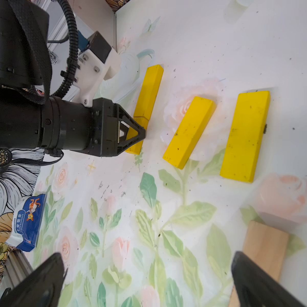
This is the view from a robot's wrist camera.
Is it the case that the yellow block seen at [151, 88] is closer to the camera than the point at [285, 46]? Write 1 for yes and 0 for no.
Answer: 0
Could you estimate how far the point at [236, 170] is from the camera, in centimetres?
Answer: Maybe 18.3 cm.
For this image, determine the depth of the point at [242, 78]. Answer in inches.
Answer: I'd estimate 8.7 in.
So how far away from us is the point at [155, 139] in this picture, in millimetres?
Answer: Roughly 283 mm from the viewpoint.
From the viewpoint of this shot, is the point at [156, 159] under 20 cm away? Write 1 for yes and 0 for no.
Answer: 0
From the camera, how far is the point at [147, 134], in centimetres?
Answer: Maybe 29.9 cm.
